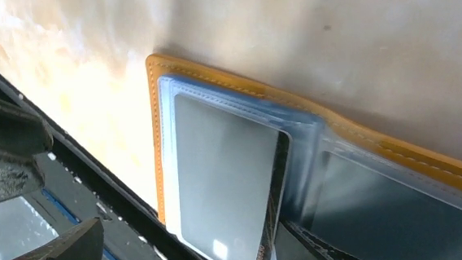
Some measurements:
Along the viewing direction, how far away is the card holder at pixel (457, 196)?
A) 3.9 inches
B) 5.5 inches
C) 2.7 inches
A)
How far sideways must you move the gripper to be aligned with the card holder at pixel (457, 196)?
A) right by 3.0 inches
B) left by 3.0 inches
A)
